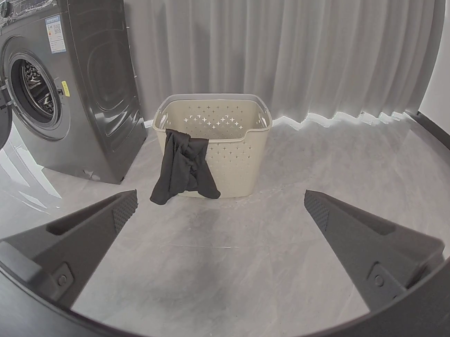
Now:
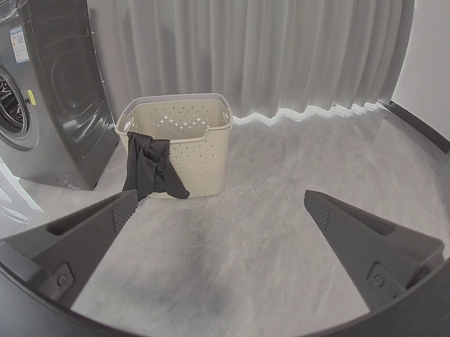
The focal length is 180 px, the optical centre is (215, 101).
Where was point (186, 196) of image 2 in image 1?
[216, 196]
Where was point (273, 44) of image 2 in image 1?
[307, 48]
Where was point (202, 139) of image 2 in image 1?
[241, 140]
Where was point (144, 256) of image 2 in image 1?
[170, 255]
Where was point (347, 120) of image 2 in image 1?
[375, 129]
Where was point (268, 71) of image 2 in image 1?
[300, 74]
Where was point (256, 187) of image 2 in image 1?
[285, 191]
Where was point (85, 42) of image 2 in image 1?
[120, 36]
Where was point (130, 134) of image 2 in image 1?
[168, 131]
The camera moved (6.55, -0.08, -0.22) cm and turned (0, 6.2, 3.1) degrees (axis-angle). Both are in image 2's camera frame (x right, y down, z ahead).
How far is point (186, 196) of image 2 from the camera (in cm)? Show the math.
Same point in image 1: (216, 196)
Lens distortion: too large to triangulate
Depth by eye ≈ 59.9 cm
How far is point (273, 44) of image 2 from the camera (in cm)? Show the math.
Same point in image 1: (307, 48)
Lens distortion: too large to triangulate
Depth by eye ≈ 99.7 cm
